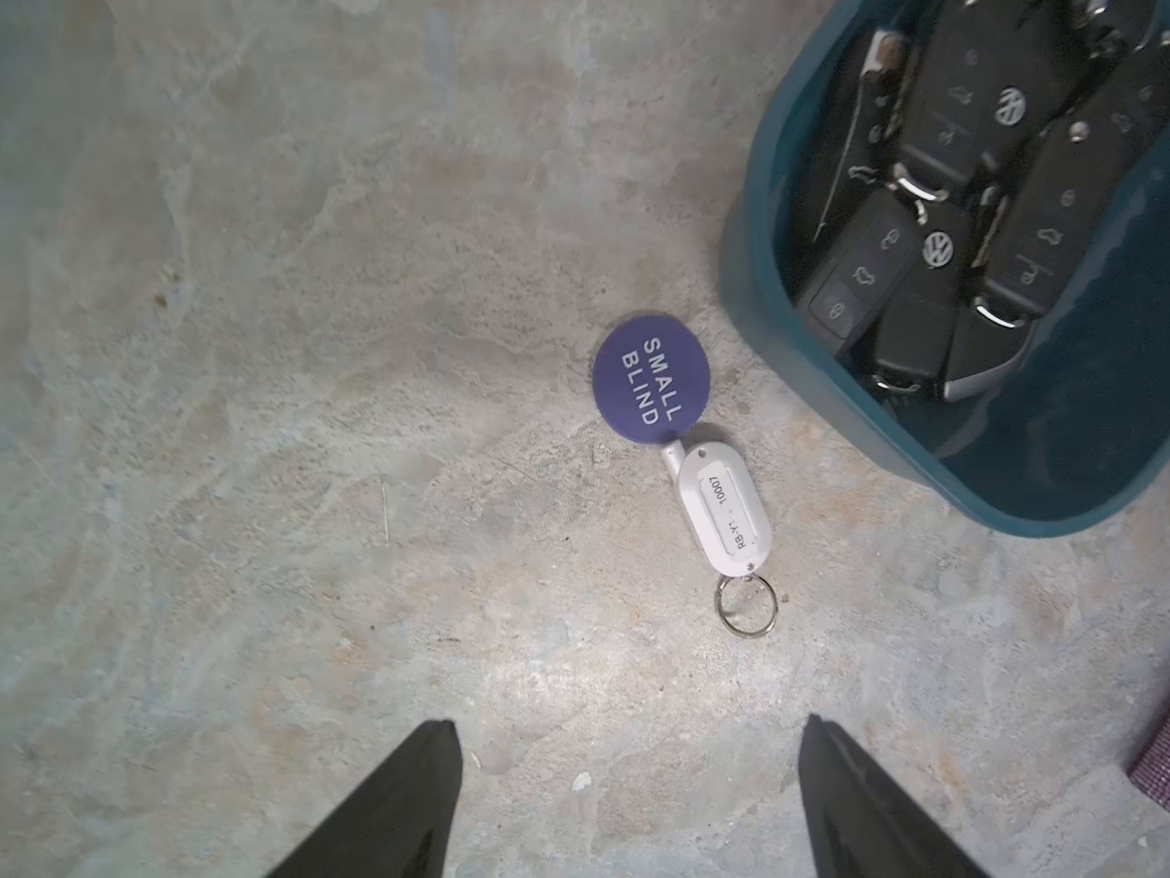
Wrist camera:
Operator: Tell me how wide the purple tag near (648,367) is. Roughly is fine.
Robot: Somewhere near 5 centimeters.
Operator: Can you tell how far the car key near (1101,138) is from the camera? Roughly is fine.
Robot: Around 18 centimeters.
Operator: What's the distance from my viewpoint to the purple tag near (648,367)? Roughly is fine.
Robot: The depth is 19 centimeters.
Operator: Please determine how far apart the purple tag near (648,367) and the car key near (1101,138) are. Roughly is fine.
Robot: Straight line: 18 centimeters.
